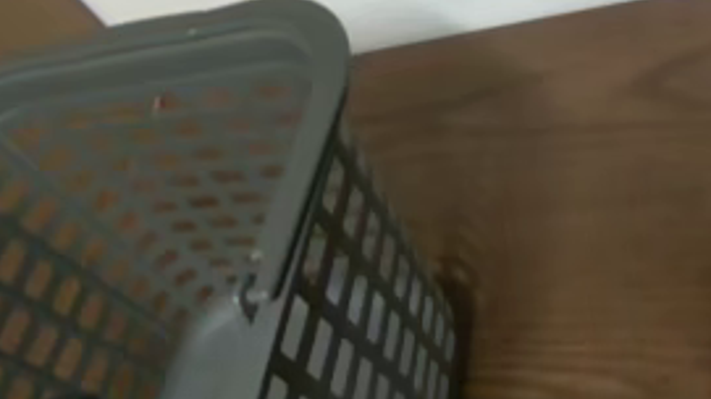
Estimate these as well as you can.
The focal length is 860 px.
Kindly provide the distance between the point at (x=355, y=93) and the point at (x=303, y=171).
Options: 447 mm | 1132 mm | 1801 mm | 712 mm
447 mm
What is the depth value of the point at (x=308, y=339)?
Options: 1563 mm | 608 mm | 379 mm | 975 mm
379 mm
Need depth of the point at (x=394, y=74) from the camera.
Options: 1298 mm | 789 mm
789 mm
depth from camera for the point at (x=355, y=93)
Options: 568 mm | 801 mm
801 mm
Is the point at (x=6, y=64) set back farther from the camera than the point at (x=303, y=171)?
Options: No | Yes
Yes
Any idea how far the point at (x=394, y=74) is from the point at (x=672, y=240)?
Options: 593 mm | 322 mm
322 mm
